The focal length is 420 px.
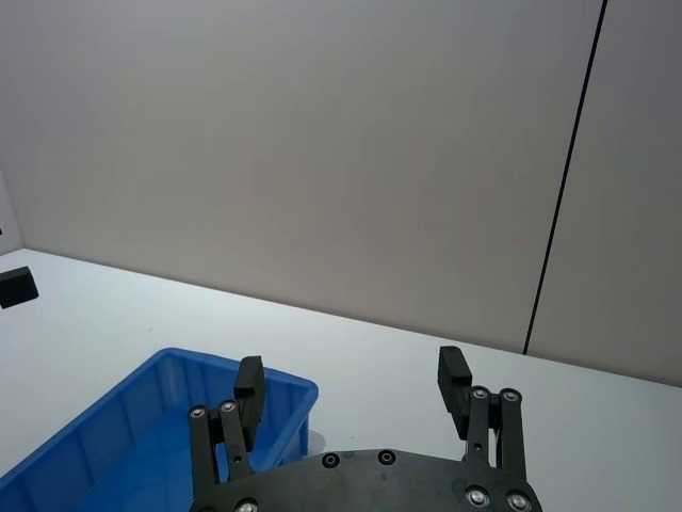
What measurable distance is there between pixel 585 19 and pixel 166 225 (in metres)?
0.646

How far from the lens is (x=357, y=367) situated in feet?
1.749

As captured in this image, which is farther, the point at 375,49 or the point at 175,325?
the point at 175,325

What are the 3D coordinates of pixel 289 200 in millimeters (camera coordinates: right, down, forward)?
(-73, -83, 615)

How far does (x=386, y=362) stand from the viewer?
21.40 inches

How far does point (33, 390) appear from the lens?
1.577 ft

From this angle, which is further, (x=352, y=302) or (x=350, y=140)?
(x=352, y=302)

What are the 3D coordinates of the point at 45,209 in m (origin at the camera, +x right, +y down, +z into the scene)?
(-0.574, -0.092, 0.812)

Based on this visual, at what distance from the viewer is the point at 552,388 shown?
501 millimetres

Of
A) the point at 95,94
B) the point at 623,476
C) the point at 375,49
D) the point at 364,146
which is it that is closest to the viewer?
the point at 623,476

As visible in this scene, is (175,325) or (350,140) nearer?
(350,140)

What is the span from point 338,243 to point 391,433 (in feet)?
0.905

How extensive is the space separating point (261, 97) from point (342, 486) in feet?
1.828

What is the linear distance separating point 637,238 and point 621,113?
0.141m

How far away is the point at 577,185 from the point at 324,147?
1.023 feet

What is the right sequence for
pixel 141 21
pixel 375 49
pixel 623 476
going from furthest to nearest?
1. pixel 141 21
2. pixel 375 49
3. pixel 623 476

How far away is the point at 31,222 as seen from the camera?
84.2 cm

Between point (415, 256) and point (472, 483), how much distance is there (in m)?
0.489

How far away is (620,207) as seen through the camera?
46.6 cm

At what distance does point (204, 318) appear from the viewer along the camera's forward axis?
2.067 feet

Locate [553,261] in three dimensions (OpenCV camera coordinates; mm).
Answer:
(264, 7, 515)

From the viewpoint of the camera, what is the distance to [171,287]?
717 mm

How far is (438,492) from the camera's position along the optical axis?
0.095 m
